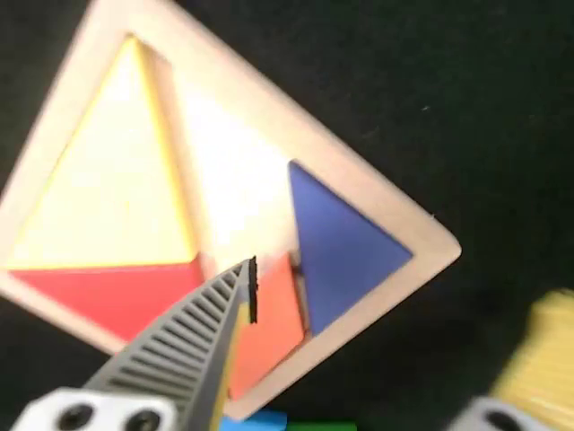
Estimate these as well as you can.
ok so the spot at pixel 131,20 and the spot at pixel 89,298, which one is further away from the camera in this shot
spot at pixel 89,298
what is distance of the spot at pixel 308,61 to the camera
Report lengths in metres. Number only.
0.111
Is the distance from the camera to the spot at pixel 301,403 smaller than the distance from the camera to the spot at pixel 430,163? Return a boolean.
false
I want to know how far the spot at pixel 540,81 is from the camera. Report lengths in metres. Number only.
0.109
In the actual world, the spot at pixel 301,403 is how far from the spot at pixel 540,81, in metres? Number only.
0.150
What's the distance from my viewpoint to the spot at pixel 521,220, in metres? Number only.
0.129
